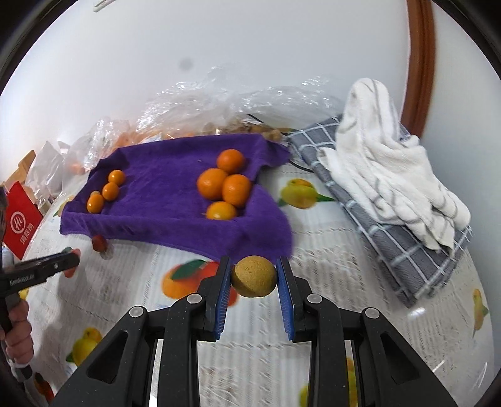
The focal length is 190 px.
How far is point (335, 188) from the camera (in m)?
0.225
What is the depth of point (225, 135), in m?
0.322
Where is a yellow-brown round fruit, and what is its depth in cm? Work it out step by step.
Pixel: (254, 274)
Endpoints: (253, 255), (253, 297)
Span in pixels = 297 - 255 = 42 px
Real span ≈ 2.4 cm
Distance from the camera = focal length × real span / span in pixels = 190 × 2.4 / 42 = 10.9 cm
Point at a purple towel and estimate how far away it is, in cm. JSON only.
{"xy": [159, 207], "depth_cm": 24.9}
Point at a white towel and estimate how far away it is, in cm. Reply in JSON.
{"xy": [385, 170], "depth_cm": 18.6}
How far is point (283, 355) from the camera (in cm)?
12.6
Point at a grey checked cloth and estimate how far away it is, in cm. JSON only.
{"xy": [415, 270], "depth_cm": 13.6}
